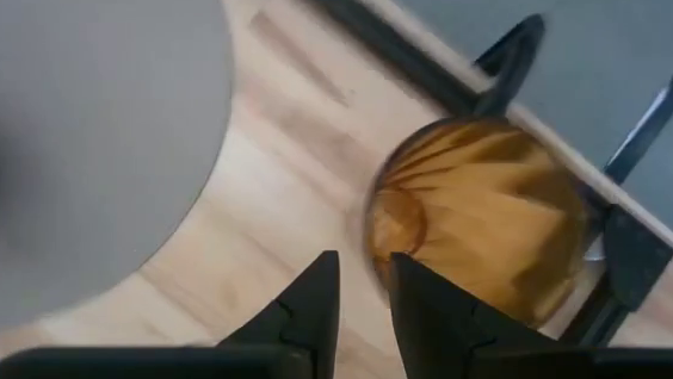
At what distance from the camera does point <253, 198> appear, in m? Answer in JSON. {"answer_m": 0.291}
Please report the distance between the lens and point <7, 240>. I need it in m. Answer in JSON. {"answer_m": 0.270}
Is point <512, 339> in front of point <369, 31>, as seen from the camera? Answer in JSON. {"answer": true}
What distance separates point <368, 38> from the camera, in m? Answer in JSON. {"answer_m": 0.298}
